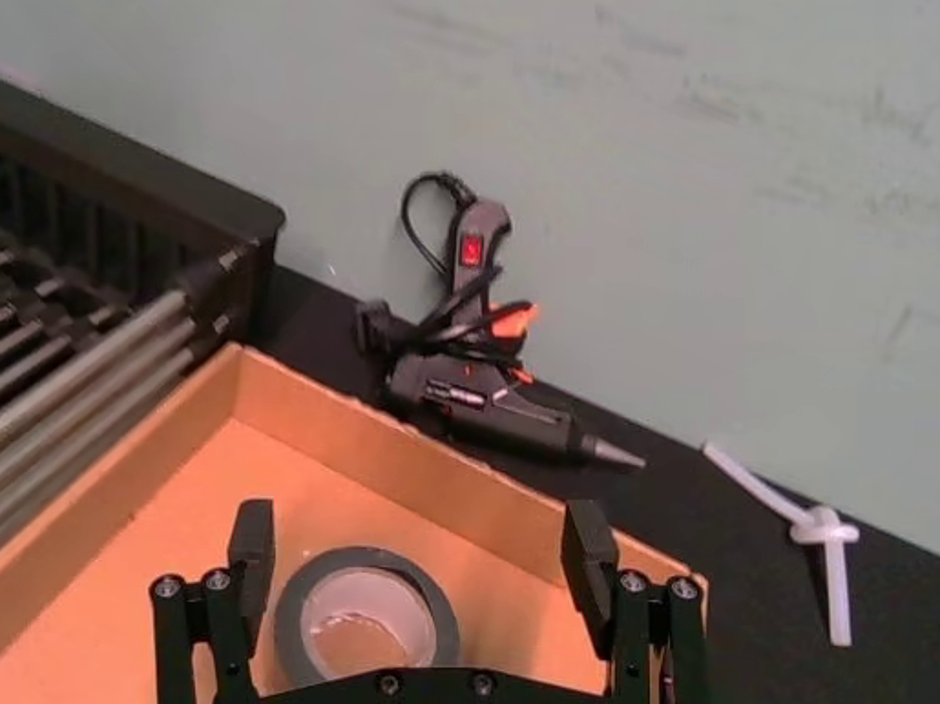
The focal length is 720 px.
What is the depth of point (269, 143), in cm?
38.3
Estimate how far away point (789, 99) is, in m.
0.273
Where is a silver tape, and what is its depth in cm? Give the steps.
Location: (365, 613)
Edge pixels: (277, 624), (446, 599)
Apparent span = sqrt((446 - 277)^2 + (624 - 599)^2) = 171 px
True span: about 5.5 cm
Depth = focal length * true span / apparent span = 720 * 5.5 / 171 = 23.2 cm
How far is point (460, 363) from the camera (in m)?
0.327
